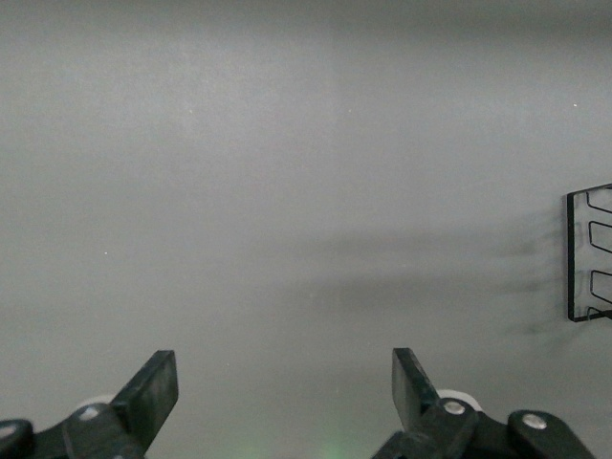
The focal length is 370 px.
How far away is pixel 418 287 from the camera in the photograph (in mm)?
605

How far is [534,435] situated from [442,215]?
521mm

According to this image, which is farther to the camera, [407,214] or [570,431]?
[407,214]

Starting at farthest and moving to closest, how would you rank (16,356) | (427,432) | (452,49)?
(16,356)
(452,49)
(427,432)

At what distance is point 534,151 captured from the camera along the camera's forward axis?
22.51 inches

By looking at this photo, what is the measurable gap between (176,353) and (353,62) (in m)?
0.527

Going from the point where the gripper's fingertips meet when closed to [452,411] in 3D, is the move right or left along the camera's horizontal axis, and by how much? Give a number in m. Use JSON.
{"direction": "right", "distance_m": 0.051}

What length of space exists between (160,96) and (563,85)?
596 mm

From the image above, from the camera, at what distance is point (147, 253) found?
22.30 inches

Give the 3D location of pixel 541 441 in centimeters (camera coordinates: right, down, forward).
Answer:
(5.7, 5.1, 8.9)

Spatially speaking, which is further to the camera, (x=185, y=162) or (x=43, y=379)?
(x=43, y=379)

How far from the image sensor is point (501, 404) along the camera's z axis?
2.167 feet

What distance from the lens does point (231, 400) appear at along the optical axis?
2.056ft

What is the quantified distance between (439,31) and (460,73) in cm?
6.7

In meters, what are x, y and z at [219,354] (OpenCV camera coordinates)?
(-0.147, 0.198, 0.608)

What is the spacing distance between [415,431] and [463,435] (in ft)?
0.042

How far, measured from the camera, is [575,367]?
65.6 centimetres

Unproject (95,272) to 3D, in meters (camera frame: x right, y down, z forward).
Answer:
(-0.329, 0.059, 0.567)

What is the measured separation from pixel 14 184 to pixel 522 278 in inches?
31.56

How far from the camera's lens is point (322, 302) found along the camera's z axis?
1.971ft

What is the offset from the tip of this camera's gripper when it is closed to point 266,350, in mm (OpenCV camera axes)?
(-60, 131, 447)

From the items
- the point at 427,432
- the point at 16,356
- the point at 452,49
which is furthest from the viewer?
the point at 16,356

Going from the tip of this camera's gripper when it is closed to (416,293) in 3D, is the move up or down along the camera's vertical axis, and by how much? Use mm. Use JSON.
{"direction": "down", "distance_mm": 35}

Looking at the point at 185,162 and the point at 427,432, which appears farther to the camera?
the point at 185,162

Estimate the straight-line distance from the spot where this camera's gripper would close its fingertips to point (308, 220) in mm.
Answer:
416

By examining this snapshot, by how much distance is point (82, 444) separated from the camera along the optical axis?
3.56 inches

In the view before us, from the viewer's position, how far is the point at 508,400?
66.0 centimetres
